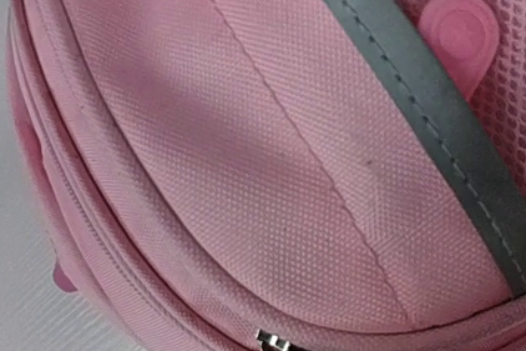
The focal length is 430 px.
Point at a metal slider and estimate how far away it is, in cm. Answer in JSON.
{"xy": [281, 346], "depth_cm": 8.3}
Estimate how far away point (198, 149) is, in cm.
8.1
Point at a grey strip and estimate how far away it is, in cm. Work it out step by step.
Pixel: (404, 81)
Edge pixels: (378, 79), (426, 46)
Apparent size = √((426 − 378)² + (79 − 46)²) = 58 px
True size ≈ 1.0 cm
Distance from the camera = focal length × true size ÷ apparent size = 430 × 1.0 ÷ 58 = 7.4 cm
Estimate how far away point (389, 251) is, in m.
0.072
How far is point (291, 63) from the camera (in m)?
0.077
